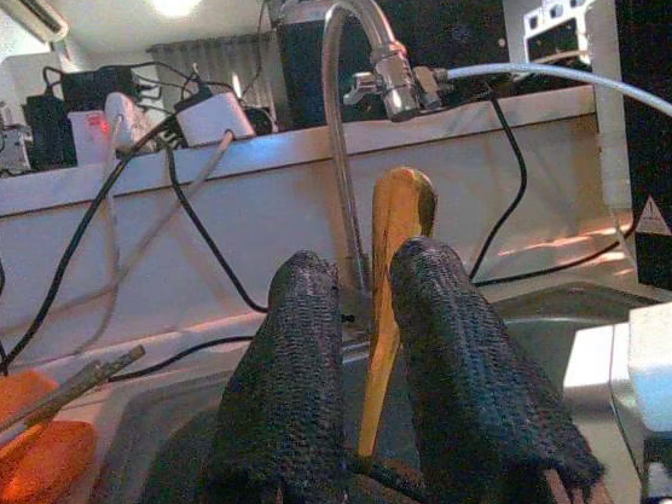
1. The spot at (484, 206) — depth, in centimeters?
Close to 61.7 centimeters.
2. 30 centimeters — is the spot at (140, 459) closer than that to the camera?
Nope.
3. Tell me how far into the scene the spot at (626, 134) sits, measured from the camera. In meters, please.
About 0.508 meters.
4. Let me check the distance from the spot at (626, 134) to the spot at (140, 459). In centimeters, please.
Close to 55.4 centimeters.
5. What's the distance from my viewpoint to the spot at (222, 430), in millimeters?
Around 63 millimeters.
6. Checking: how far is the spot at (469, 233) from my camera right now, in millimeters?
618 millimeters from the camera.
